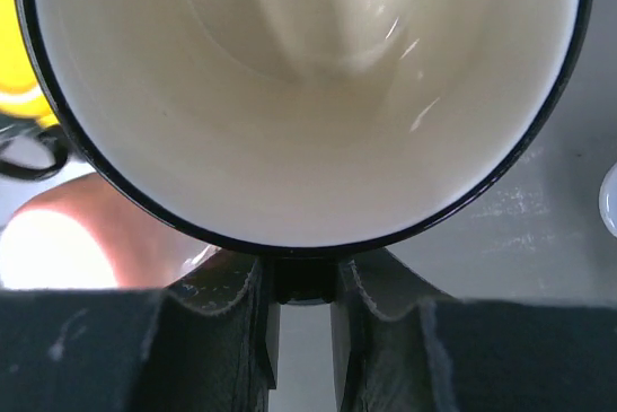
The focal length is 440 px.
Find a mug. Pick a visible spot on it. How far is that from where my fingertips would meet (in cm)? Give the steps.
Where the fingertips would meet: pixel (309, 205), depth ≈ 14.9 cm
Mug: pixel (301, 61), depth ≈ 13.1 cm
Ahead = object depth - fingertip depth = 13.1 - 14.9 = -1.8 cm
Right of the fingertips ≈ -0.2 cm
Down from the fingertips ≈ -4.5 cm
Total distance = √(ahead² + right² + down²) = √((-1.8)² + (-0.2)² + (-4.5)²) = 4.9 cm
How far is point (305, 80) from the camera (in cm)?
13.2
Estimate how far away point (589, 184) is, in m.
0.264
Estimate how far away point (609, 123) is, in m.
0.256
